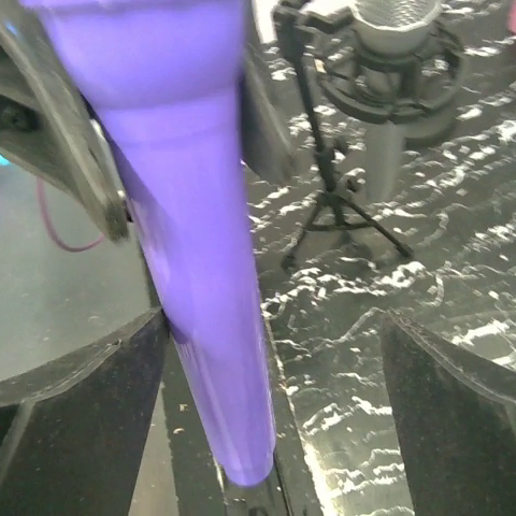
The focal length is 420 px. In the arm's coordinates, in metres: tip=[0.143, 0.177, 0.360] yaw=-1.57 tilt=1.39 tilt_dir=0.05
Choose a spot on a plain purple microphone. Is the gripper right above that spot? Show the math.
Plain purple microphone: pixel (154, 63)
Going straight down, the gripper lands at: (363, 438)
Error right in the picture ≈ -0.001 m
Error up in the picture ≈ 0.021 m
Picture right, in the arm's axes = (cos(yaw), sin(yaw)) = (cos(-1.57), sin(-1.57)) = (0.001, -1.000)
Picture up, in the arm's axes = (-sin(yaw), cos(yaw)) = (1.000, 0.001)
Move = error right * picture right + error up * picture up = -0.001 * (0.001, -1.000) + 0.021 * (1.000, 0.001) = (0.021, 0.001) m
New position = tip + move = (0.143, 0.177) + (0.021, 0.001) = (0.164, 0.178) m
Length of the move = sqrt(0.021^2 + 0.001^2) = 0.021 m
Lined up (within 0.02 m)? 0.021 >= 0.02, so no
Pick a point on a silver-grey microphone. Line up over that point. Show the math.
Silver-grey microphone: pixel (390, 27)
Going straight down, the gripper lands at: (363, 438)
Error right in the picture ≈ 0.061 m
Error up in the picture ≈ 0.168 m
Picture right, in the arm's axes = (cos(yaw), sin(yaw)) = (cos(-1.57), sin(-1.57)) = (0.001, -1.000)
Picture up, in the arm's axes = (-sin(yaw), cos(yaw)) = (1.000, 0.001)
Move = error right * picture right + error up * picture up = 0.061 * (0.001, -1.000) + 0.168 * (1.000, 0.001) = (0.168, -0.061) m
New position = tip + move = (0.143, 0.177) + (0.168, -0.061) = (0.311, 0.116) m
Length of the move = sqrt(0.168^2 + (-0.061)^2) = 0.179 m
Already lined up (within 0.02 m)? 0.179 >= 0.02, so no
